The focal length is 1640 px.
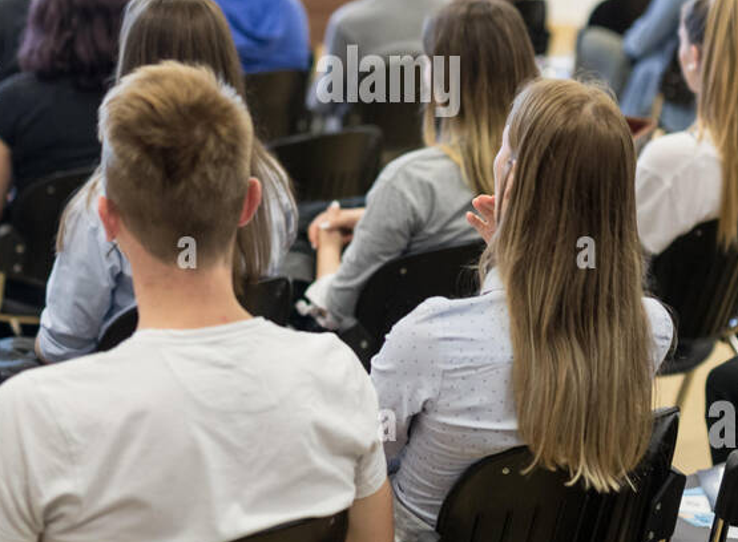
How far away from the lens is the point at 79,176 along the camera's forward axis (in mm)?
3418

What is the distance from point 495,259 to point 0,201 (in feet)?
6.12

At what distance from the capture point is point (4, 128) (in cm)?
359

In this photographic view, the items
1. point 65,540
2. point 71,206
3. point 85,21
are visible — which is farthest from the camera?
point 85,21

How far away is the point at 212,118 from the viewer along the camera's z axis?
5.80 feet

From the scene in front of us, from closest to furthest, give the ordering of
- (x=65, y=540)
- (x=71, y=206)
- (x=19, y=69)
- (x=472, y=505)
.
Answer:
(x=65, y=540) → (x=472, y=505) → (x=71, y=206) → (x=19, y=69)

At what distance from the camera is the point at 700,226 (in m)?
3.25

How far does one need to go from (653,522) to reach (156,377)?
0.87 metres

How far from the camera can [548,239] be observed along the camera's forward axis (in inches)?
80.5

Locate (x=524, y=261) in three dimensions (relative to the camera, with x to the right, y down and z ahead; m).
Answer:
(0.19, -0.01, 2.05)

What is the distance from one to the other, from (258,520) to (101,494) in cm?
18

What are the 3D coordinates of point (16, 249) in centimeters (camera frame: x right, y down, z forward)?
(-75, -5, 347)

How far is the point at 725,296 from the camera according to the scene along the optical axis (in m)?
3.32

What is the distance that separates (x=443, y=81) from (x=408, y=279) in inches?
15.7

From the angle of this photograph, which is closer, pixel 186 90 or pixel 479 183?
pixel 186 90

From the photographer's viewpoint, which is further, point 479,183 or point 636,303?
point 479,183

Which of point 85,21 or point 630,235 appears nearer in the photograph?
point 630,235

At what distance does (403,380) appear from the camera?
2.07 metres

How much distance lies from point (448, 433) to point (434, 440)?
29mm

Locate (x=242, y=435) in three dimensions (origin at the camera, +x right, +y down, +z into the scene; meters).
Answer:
(-0.13, 0.17, 1.73)

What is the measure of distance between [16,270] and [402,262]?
1.02 meters

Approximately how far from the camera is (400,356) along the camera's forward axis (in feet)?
6.78

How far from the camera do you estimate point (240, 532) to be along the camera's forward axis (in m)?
1.76
